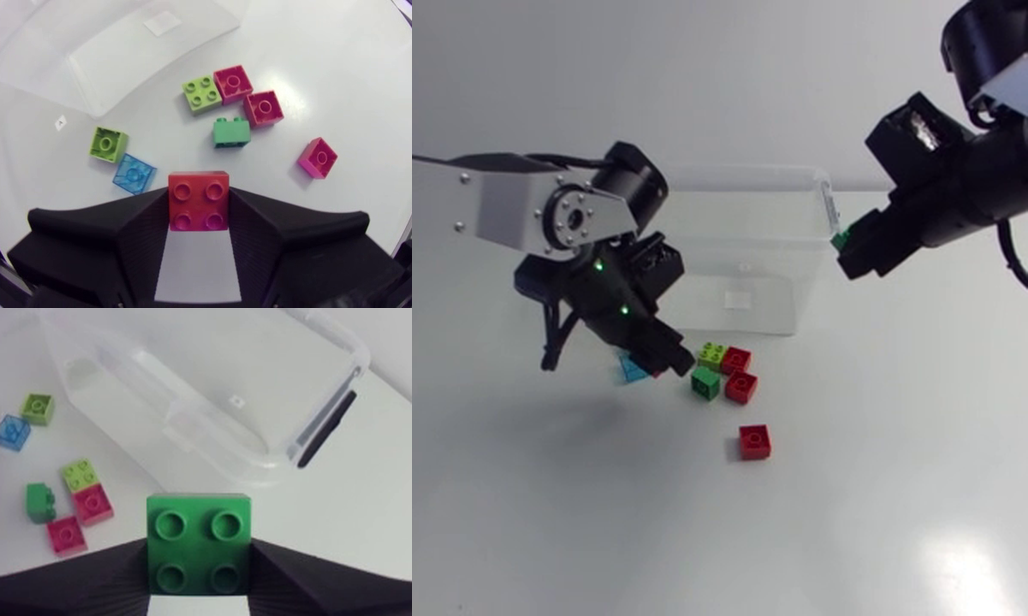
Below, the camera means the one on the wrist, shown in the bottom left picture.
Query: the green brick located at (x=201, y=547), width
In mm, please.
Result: 31 millimeters.
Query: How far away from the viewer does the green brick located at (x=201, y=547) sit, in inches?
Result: 3.8 inches.
